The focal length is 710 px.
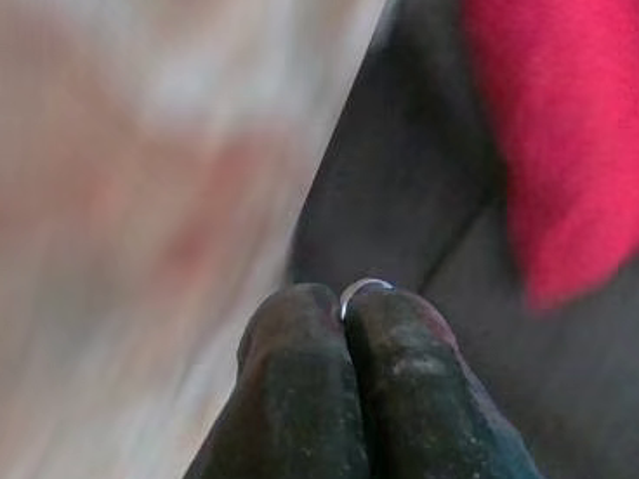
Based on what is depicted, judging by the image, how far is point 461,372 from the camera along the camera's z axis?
0.235 feet

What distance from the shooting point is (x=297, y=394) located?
6.4 centimetres

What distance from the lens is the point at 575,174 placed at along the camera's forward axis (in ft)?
2.240

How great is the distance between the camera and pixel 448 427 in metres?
0.063

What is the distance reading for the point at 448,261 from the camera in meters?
0.830

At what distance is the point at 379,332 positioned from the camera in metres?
0.077

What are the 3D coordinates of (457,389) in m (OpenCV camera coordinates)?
(0.013, 0.015, 0.067)

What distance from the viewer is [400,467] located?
61 millimetres

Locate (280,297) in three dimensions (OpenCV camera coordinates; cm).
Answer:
(-0.5, 0.7, 8.8)

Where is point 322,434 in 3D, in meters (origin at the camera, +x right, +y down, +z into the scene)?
(0.000, 0.017, 0.060)

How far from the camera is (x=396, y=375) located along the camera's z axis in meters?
0.069

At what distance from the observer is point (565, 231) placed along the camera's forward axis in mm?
694
